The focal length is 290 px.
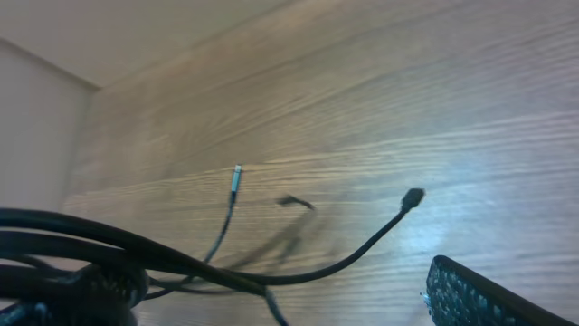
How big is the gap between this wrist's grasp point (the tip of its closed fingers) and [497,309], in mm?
56

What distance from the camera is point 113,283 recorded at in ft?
0.26

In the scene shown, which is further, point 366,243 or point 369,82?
point 369,82

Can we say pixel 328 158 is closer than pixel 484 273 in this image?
No

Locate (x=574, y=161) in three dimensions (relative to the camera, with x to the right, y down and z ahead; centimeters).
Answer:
(32.9, 0.0, 33.3)

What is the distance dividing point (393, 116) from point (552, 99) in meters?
0.19

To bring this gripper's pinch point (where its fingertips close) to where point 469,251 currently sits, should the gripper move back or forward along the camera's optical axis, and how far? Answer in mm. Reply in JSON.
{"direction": "forward", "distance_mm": 263}

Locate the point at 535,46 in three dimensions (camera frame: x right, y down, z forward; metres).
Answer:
(0.331, -0.153, 0.387)

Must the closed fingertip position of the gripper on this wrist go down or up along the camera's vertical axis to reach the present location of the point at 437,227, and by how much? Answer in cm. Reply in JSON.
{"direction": "down", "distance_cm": 5.2}

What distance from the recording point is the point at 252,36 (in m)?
0.69

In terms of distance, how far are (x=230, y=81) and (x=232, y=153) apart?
18.5 centimetres

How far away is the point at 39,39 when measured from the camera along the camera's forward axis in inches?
32.63

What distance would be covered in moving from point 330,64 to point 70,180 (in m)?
0.91

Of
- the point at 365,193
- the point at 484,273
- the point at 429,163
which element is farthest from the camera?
the point at 365,193

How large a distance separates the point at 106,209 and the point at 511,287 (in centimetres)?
87.1

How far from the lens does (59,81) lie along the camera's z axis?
983 mm

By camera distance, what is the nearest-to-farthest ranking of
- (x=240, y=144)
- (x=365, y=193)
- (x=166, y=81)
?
(x=365, y=193), (x=240, y=144), (x=166, y=81)

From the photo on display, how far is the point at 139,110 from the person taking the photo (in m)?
0.85

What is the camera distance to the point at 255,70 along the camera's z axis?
648 mm

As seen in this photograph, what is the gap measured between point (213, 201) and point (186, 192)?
85mm

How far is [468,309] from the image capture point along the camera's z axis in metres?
0.08

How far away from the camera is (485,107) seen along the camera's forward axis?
0.40 m

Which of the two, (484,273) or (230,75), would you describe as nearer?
(484,273)

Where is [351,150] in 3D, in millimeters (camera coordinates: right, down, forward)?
(105, -17, 476)

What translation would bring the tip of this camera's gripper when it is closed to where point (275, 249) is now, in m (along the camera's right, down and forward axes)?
(-0.019, 0.113, 0.398)

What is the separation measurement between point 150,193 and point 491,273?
26.82 inches

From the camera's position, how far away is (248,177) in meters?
0.57
